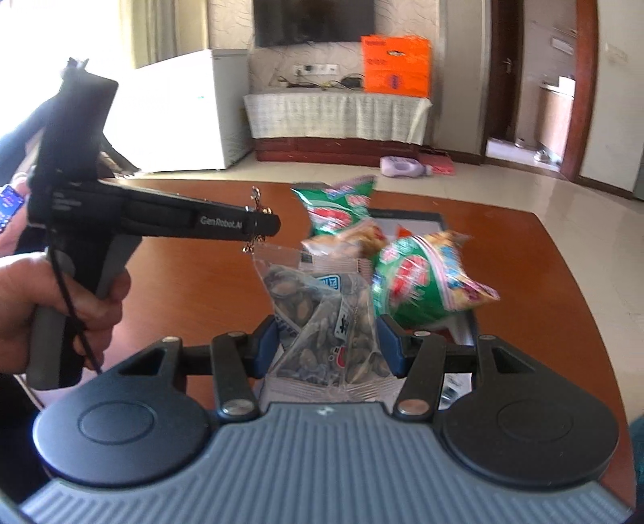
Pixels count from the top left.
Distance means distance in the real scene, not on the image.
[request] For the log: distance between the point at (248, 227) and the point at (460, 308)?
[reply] About 17.1 cm.
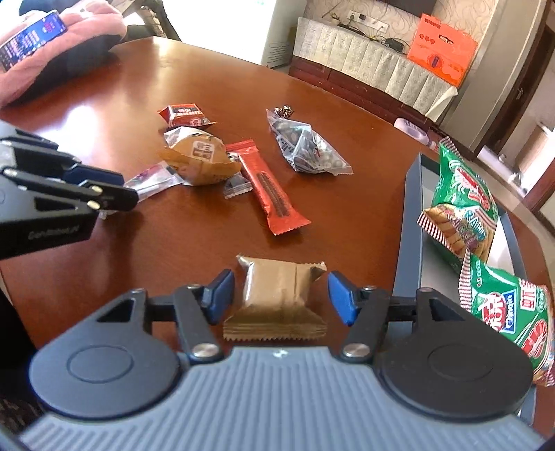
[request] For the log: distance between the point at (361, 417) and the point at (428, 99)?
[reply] About 189.0 cm.
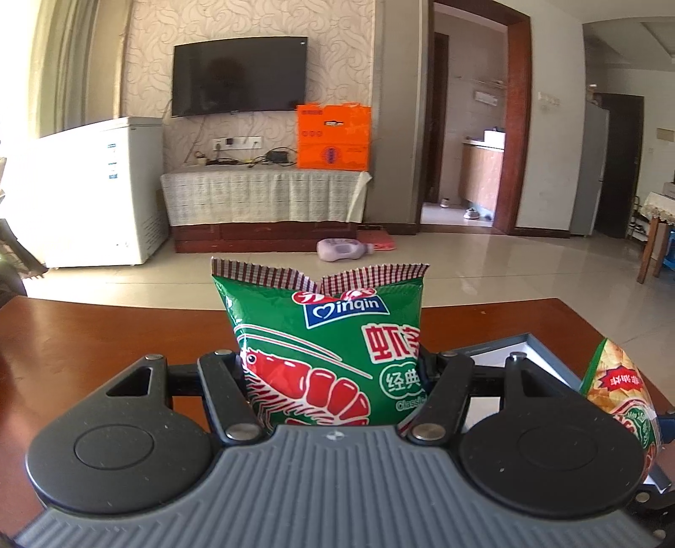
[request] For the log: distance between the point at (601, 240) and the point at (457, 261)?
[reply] About 256.2 cm.
